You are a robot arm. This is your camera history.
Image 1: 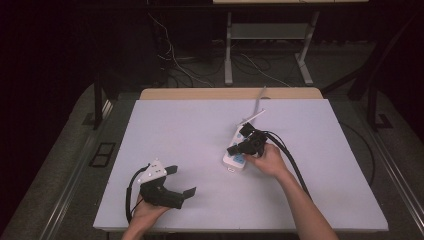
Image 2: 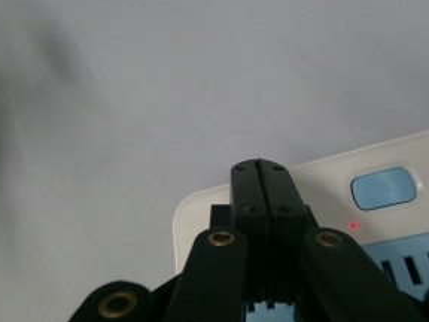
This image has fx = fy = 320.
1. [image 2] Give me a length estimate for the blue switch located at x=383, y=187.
The longest measurement of the blue switch located at x=383, y=187 is around 1.8 cm.
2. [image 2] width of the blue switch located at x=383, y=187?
For the blue switch located at x=383, y=187, the width is 1.1 cm.
